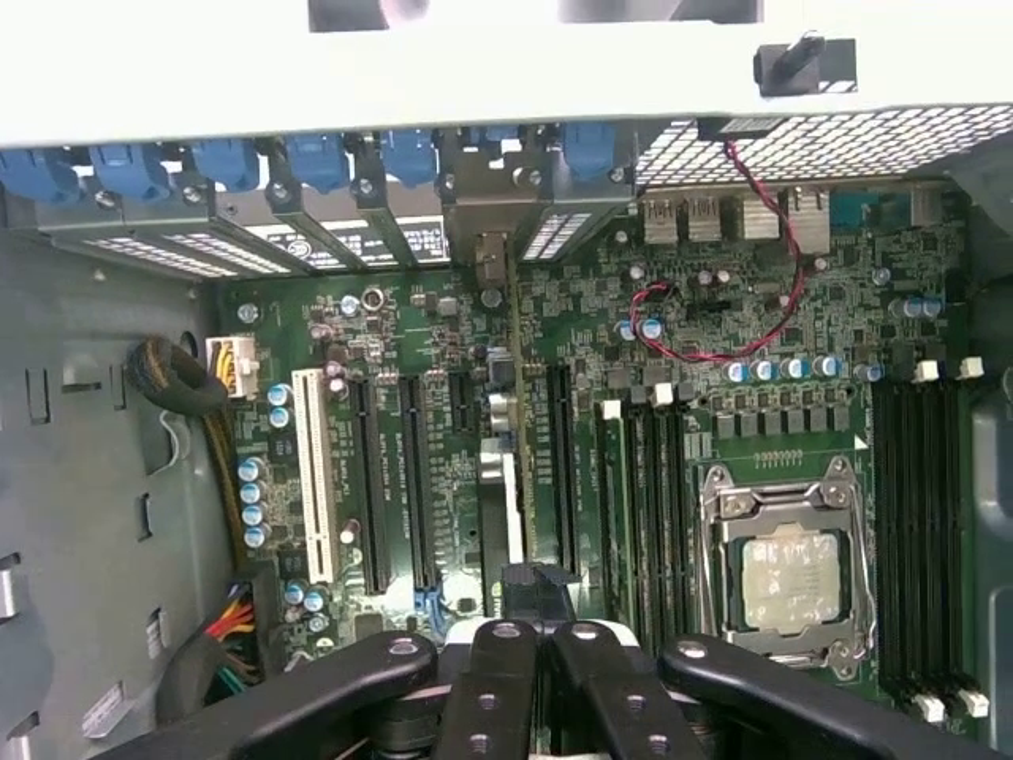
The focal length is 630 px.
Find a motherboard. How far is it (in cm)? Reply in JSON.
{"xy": [445, 428], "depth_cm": 26.2}
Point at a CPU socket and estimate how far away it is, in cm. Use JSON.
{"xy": [785, 589], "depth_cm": 26.8}
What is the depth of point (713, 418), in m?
0.27
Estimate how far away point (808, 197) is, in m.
0.24
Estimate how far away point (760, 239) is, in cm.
24.2
